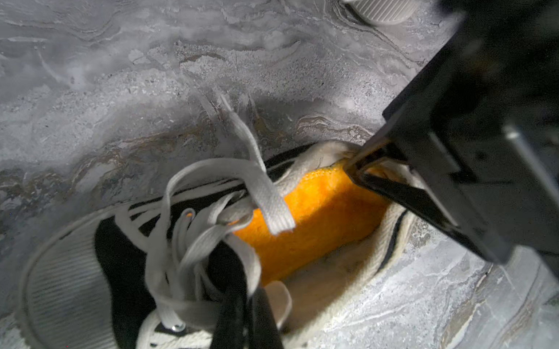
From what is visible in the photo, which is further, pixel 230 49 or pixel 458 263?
pixel 458 263

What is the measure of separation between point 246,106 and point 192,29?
0.078 meters

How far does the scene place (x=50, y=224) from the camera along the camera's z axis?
0.144 meters

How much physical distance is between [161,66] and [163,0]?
0.192ft

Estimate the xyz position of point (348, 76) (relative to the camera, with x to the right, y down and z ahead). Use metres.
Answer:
(0.066, -0.092, 0.249)

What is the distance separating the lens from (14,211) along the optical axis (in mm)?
137

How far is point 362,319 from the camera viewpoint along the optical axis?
21.5cm

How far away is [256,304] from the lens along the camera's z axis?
0.083 metres

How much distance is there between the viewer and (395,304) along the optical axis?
8.98 inches

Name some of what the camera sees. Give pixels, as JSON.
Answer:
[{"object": "shoe", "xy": [116, 277]}, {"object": "orange insole", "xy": [317, 221]}]

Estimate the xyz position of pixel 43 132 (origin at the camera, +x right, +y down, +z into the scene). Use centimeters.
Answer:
(-16.5, -2.7, 14.8)

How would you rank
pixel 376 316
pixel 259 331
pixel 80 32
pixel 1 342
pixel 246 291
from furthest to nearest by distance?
1. pixel 376 316
2. pixel 80 32
3. pixel 1 342
4. pixel 246 291
5. pixel 259 331

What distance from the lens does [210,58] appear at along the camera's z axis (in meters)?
0.200

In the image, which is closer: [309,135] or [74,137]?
[74,137]

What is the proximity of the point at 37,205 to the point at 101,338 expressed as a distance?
0.090m

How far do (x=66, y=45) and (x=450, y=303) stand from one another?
381 millimetres

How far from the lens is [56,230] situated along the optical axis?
144 mm

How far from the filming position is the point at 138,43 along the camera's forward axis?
180 millimetres
